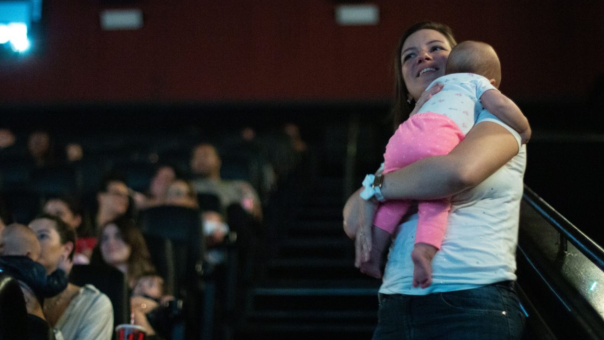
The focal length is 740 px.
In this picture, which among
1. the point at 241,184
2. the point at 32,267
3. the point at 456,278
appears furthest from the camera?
the point at 241,184

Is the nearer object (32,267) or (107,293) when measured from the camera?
(32,267)

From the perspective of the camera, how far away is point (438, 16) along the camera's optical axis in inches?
351

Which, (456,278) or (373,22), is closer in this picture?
(456,278)

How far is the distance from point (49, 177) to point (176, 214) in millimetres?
1588

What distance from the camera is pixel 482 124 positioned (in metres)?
1.31

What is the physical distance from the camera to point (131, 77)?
31.2 feet

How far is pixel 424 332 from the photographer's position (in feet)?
4.11

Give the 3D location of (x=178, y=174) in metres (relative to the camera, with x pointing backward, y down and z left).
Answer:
(-4.88, 0.03, 0.81)

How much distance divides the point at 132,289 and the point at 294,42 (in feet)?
20.9

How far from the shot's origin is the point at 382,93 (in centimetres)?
917

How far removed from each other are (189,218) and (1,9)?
5.17m

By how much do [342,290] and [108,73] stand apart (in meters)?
6.10

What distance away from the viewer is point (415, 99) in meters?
1.62

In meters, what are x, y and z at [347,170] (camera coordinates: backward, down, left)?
(-5.88, 0.01, -0.36)

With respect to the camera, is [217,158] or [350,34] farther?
[350,34]

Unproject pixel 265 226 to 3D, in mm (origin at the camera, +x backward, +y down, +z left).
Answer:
(-5582, 428, 272)

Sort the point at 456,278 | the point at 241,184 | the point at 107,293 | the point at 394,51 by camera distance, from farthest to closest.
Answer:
1. the point at 241,184
2. the point at 107,293
3. the point at 394,51
4. the point at 456,278

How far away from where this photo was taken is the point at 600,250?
143 centimetres

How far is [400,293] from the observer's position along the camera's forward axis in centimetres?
132

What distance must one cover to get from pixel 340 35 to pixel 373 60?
52 cm

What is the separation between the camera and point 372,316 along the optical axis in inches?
163

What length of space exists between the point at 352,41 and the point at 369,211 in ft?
26.1
